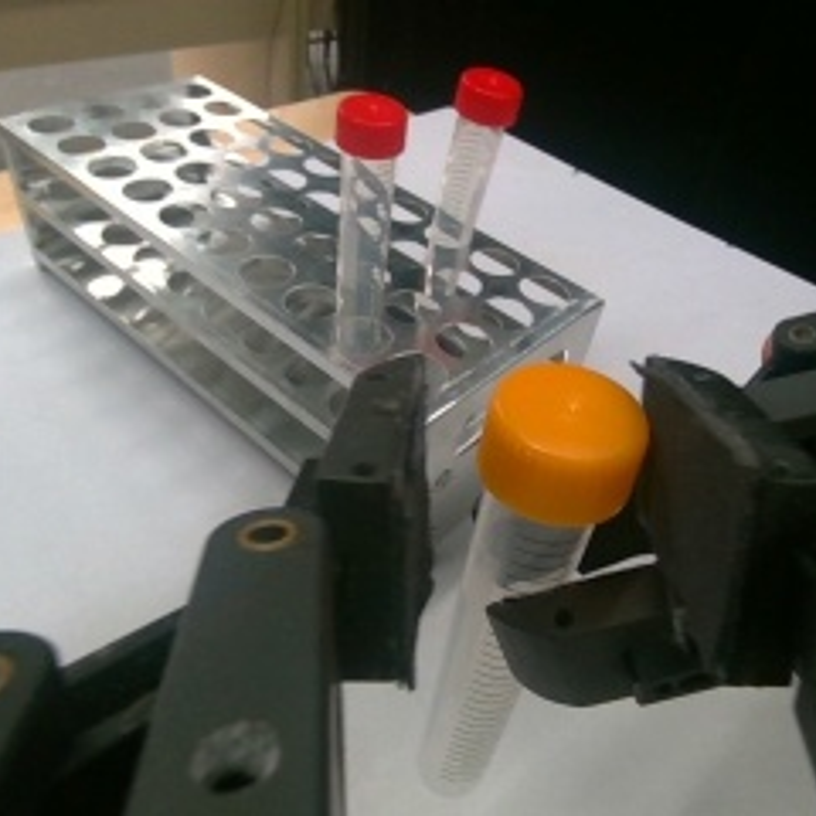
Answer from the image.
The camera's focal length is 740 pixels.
Planning a pinch grasp: is the red cap at column 372, row 130 narrower than the 37 millimeters finger gap? True or false?
Answer:
true
Give the depth of the red cap at column 372, row 130 relative to the camera. Measure in millimetres. Leave out the unit.
Answer:
209
Depth to the orange-capped tube at column 566, row 426, please. Measure in millimetres. Leave out the unit.
Answer:
94
